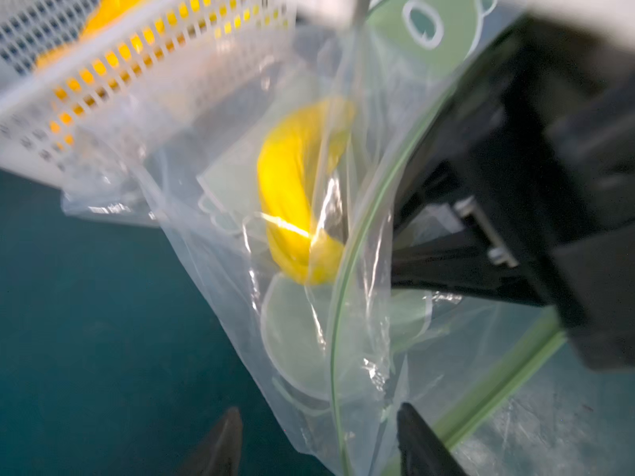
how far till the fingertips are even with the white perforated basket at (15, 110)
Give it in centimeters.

12.7 centimeters along the approach axis.

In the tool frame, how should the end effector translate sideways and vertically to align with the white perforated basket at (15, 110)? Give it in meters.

It's 0.195 meters to the left and 0.084 meters up.

